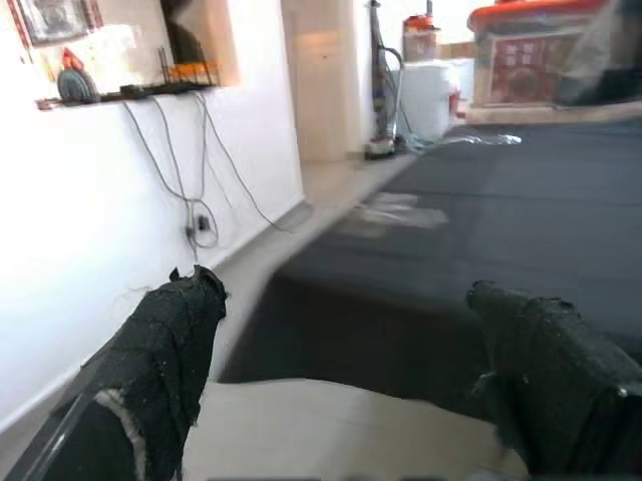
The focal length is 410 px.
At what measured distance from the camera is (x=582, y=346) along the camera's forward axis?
6.7 centimetres

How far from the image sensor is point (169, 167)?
1.290 metres

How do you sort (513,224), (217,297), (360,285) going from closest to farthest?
1. (217,297)
2. (360,285)
3. (513,224)

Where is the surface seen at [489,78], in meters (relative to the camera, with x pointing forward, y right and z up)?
(1.056, 0.421, 0.424)

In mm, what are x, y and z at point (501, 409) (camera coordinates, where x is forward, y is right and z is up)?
(85, 36, -35)

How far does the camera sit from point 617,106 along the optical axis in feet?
3.096

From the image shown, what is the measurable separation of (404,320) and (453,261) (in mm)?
91

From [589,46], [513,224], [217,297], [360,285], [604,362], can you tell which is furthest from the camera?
[589,46]

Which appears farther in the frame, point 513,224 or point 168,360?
point 513,224

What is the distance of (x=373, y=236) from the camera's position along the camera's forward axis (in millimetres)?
431

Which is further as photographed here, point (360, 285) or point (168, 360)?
point (360, 285)

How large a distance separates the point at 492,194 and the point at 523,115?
2.150 feet

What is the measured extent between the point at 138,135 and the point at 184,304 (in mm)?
1267

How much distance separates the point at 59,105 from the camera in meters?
1.037

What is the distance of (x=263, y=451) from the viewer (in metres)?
0.804

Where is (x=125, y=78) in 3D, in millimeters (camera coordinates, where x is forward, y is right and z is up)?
(1292, -638, 520)

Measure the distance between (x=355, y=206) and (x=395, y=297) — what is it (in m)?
0.213

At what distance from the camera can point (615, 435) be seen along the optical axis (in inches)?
2.38

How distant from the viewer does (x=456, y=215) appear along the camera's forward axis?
1.509ft

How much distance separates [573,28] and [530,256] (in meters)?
0.864

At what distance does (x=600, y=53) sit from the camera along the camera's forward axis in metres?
0.940

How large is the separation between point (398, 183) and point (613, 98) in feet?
2.433

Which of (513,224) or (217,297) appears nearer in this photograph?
(217,297)
